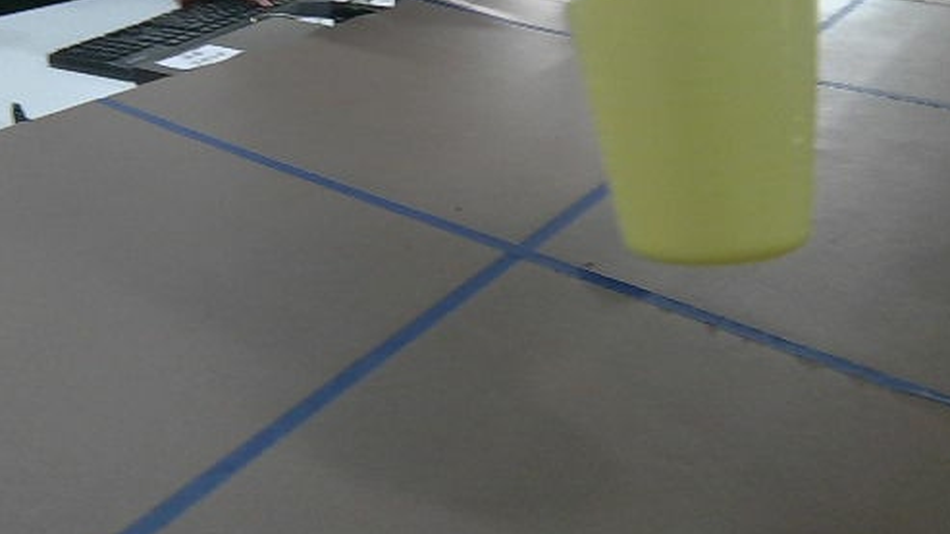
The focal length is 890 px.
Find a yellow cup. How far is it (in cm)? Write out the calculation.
Location: (698, 64)
Edges: (596, 131), (814, 109)
Size in the image = √((814 − 596)² + (131 − 109)²) = 219 px
Physical size ≈ 7.0 cm
Depth = focal length × physical size ÷ size in the image = 890 × 7.0 ÷ 219 = 28.4 cm
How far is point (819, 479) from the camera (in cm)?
33.3
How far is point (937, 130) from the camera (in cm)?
64.8
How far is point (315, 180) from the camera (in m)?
0.544
